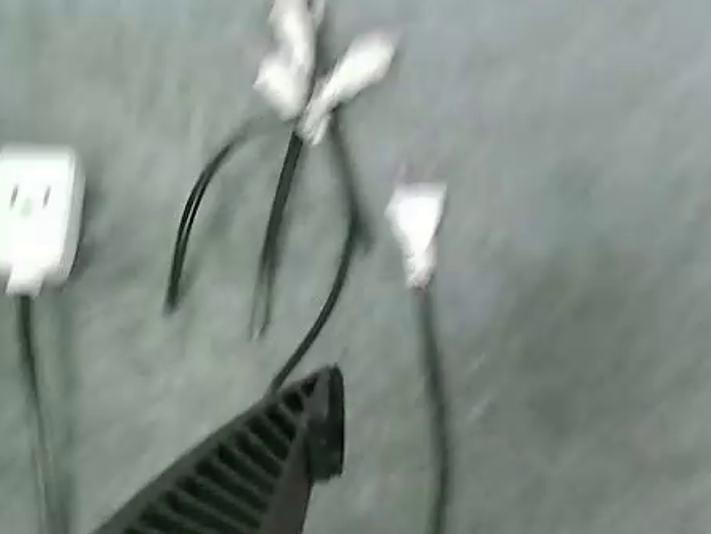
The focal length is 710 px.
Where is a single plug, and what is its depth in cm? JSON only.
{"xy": [418, 227], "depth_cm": 31.8}
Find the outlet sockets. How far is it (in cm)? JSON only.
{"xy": [35, 217], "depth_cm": 27.3}
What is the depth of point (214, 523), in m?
0.09
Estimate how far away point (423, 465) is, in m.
0.29
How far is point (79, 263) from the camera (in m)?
0.29
